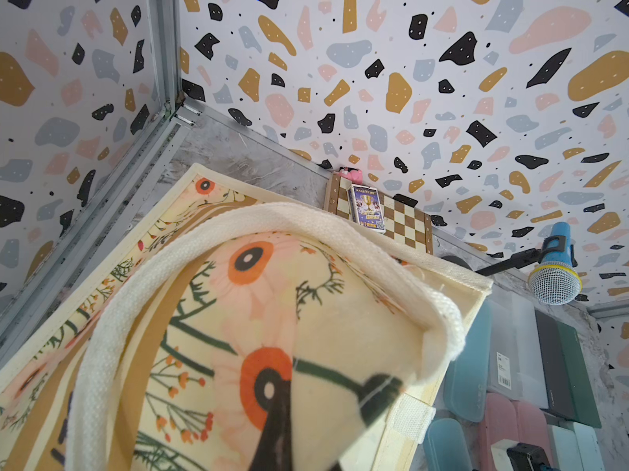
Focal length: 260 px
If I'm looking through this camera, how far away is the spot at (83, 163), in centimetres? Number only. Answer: 35.5
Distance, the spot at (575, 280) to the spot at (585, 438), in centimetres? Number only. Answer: 41.8
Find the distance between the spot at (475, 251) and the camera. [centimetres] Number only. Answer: 68.1
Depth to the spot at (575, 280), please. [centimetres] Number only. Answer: 35.1
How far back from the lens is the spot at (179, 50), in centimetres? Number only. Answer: 44.4
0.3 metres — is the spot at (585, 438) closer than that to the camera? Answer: no
